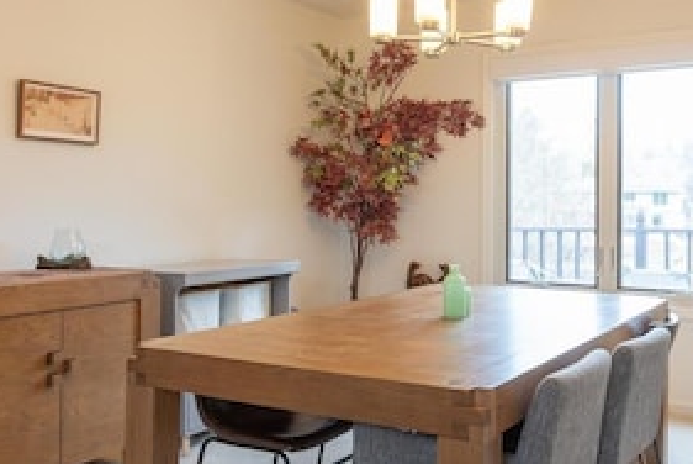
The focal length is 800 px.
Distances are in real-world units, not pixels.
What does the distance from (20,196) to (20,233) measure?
6.5 inches

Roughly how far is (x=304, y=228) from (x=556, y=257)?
164 centimetres

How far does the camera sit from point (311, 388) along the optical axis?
1.95 meters

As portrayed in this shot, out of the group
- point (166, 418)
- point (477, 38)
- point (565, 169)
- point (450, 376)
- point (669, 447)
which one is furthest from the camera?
point (565, 169)

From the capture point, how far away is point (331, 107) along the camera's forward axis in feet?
17.7

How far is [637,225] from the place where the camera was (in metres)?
4.73

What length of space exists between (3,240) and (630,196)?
11.2 ft

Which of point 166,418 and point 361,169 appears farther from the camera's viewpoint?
point 361,169

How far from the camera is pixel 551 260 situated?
199 inches

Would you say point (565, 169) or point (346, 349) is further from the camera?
point (565, 169)

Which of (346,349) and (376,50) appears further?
(376,50)

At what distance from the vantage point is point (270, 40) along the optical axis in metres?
5.01

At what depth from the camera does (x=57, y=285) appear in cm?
308

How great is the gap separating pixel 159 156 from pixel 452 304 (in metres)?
2.05

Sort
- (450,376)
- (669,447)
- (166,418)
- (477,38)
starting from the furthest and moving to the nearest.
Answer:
(669,447), (477,38), (166,418), (450,376)

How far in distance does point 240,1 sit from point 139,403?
124 inches

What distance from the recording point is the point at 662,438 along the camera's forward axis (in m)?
3.48

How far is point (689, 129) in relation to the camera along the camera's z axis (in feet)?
15.0

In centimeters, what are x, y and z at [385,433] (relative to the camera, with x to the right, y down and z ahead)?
(10, 50, 203)

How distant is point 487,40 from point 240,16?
2115 millimetres

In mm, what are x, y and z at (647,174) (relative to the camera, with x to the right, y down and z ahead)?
(1760, -344, 4686)

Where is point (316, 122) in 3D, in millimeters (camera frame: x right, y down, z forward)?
(-199, -740, 5340)

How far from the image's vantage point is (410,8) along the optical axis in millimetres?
5138
